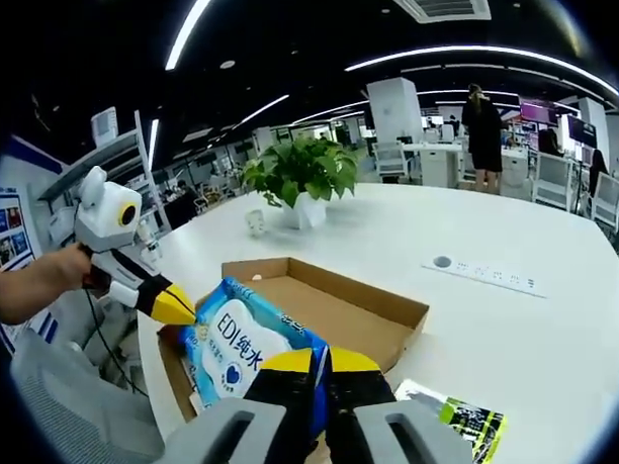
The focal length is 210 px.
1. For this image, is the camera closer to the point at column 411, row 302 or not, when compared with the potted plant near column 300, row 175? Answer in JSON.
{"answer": true}
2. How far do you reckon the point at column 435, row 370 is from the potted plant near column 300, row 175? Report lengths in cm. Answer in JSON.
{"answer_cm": 56.5}
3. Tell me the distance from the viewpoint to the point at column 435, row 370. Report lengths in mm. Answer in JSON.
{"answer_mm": 196}
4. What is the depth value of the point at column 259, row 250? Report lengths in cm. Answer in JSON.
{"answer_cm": 66.2}
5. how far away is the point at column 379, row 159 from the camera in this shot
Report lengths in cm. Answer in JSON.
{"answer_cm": 308.2}
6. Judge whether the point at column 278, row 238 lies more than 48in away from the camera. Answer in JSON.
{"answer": false}
